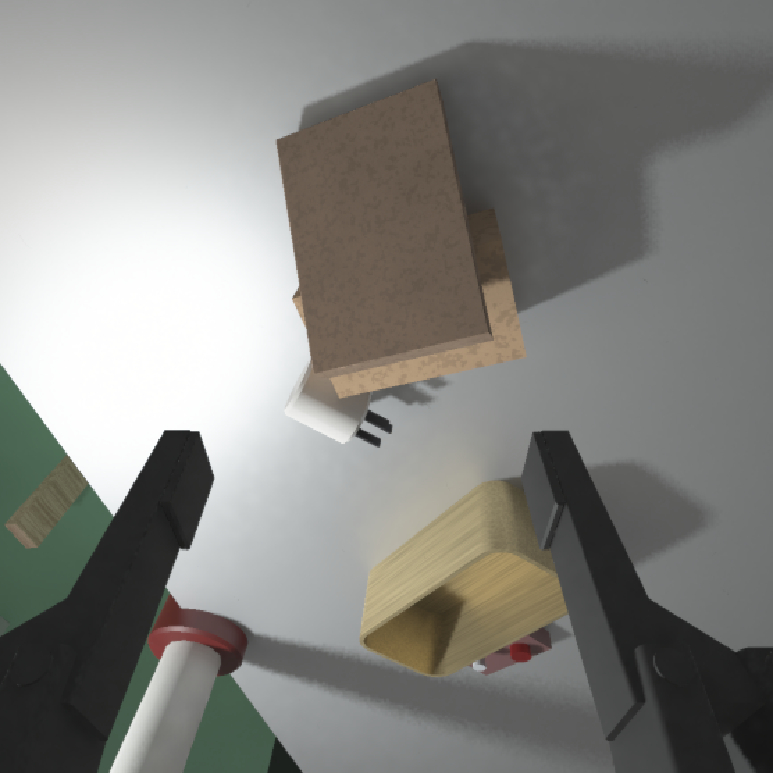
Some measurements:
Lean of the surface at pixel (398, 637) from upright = 0°
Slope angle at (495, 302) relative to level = 0°
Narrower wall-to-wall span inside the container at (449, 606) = 7.3 centimetres
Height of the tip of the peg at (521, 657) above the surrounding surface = 0.8 centimetres
